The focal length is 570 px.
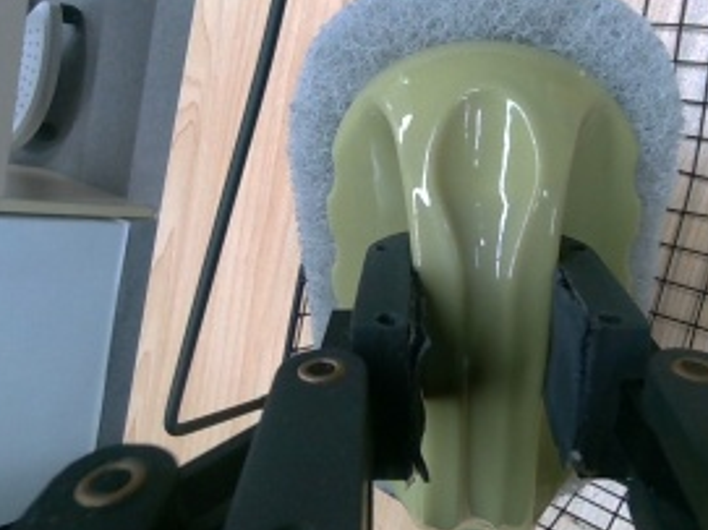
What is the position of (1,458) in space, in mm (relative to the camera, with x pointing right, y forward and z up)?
(-728, 1278, -402)

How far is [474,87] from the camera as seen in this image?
0.285 feet

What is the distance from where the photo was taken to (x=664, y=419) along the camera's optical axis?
0.204ft

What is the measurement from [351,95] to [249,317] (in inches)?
9.42

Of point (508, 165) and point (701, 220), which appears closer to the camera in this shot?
point (508, 165)

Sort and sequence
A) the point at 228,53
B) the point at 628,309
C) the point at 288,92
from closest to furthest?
1. the point at 628,309
2. the point at 288,92
3. the point at 228,53

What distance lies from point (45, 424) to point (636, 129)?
146.9 centimetres

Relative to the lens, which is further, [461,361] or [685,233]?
[685,233]

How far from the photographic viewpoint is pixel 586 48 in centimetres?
9.5

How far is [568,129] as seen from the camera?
85 mm

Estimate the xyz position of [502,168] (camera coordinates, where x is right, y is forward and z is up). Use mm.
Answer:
(23, 86, 15)

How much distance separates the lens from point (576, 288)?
0.264 feet

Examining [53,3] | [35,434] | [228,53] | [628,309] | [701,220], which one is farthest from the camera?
[53,3]

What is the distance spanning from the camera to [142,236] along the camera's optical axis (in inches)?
53.74

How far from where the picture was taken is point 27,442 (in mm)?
1308

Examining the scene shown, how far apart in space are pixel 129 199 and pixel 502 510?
4.878 feet

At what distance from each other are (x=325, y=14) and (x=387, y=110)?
223mm

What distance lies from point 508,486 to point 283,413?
0.05 m

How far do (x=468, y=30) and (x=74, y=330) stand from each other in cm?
138.4

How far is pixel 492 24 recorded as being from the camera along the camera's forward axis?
0.10 metres

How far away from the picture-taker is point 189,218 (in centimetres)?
36.4

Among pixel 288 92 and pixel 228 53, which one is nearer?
pixel 288 92

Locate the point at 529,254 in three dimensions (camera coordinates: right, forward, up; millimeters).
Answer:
(27, 85, 2)
